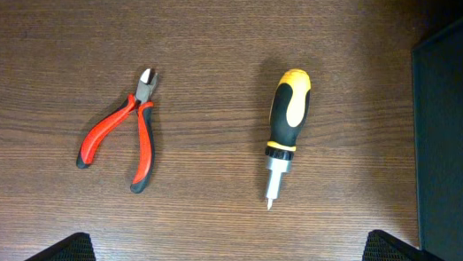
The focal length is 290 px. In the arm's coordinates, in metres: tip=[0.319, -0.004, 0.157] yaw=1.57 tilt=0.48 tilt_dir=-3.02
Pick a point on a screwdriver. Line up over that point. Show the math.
Screwdriver: pixel (289, 105)
Spot straight below the gripper: (240, 185)
Error right in the picture ≈ 0.040 m
Error up in the picture ≈ 0.068 m
Picture right, in the arm's axes = (cos(yaw), sin(yaw)) = (cos(1.57), sin(1.57)) = (0.001, 1.000)
Picture up, in the arm's axes = (-sin(yaw), cos(yaw)) = (-1.000, 0.001)
Move = error right × picture right + error up × picture up = 0.040 × (0.001, 1.000) + 0.068 × (-1.000, 0.001) = (-0.068, 0.040) m
Target = tip + move = (0.319, -0.004) + (-0.068, 0.040) = (0.251, 0.036) m
Distance to move = √((-0.068)² + 0.040²) = 0.079 m
Already lined up (within 0.02 m)? 0.079 ≥ 0.02, so no
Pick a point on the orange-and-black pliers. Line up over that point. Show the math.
Orange-and-black pliers: pixel (138, 103)
Spot straight below the gripper: (240, 185)
Error right in the picture ≈ -0.092 m
Error up in the picture ≈ 0.073 m
Picture right, in the arm's axes = (cos(yaw), sin(yaw)) = (cos(1.57), sin(1.57)) = (0.001, 1.000)
Picture up, in the arm's axes = (-sin(yaw), cos(yaw)) = (-1.000, 0.001)
Move = error right × picture right + error up × picture up = -0.092 × (0.001, 1.000) + 0.073 × (-1.000, 0.001) = (-0.073, -0.092) m
Target = tip + move = (0.319, -0.004) + (-0.073, -0.092) = (0.246, -0.096) m
Distance to move = √((-0.073)² + (-0.092)²) = 0.117 m
Already lined up (within 0.02 m)? 0.117 ≥ 0.02, so no
